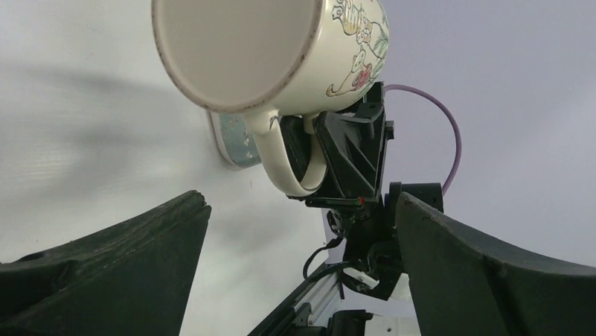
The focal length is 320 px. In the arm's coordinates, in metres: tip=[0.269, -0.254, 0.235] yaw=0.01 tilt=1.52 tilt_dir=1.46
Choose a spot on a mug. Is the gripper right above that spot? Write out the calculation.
Mug: at (274, 43)
Spot straight below the gripper: (15, 247)
Error right in the image ≈ -0.045 m (measured parallel to the ground, though from here the point appears right of the landing spot)
Error up in the image ≈ 0.051 m
Image right, in the arm's axes = (cos(yaw), sin(yaw)) = (cos(0.01), sin(0.01)) = (1.000, 0.010)
Image up, in the arm's axes = (-sin(yaw), cos(yaw)) = (-0.010, 1.000)
Move = error right × image right + error up × image up = -0.045 × (1.000, 0.010) + 0.051 × (-0.010, 1.000) = (-0.046, 0.051) m
New position = tip + move = (0.269, -0.254) + (-0.046, 0.051) = (0.223, -0.203) m
Distance to move = √((-0.046)² + 0.051²) = 0.069 m
Lined up (within 0.02 m)? 0.069 ≥ 0.02, so no
